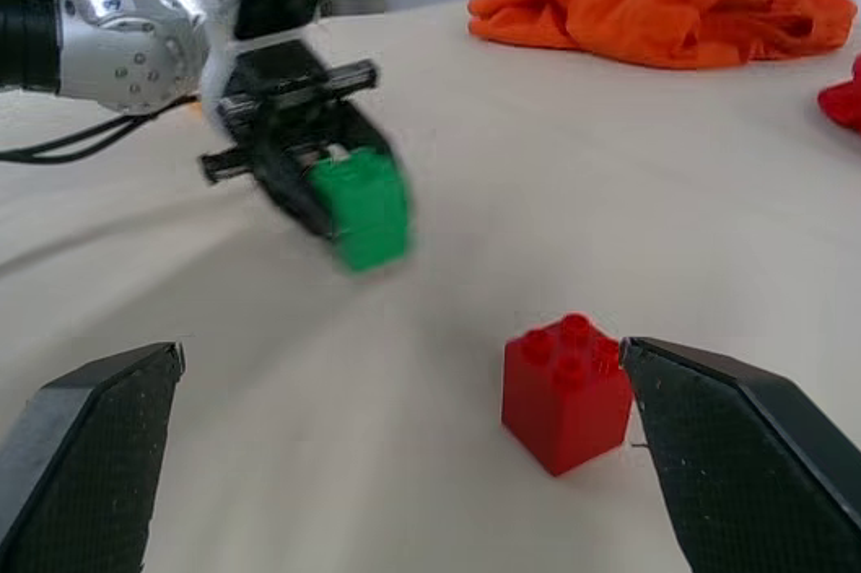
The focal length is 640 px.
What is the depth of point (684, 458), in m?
0.084
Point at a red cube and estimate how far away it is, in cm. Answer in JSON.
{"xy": [562, 393], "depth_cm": 19.5}
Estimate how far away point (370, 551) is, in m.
0.197
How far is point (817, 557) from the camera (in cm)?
6.1
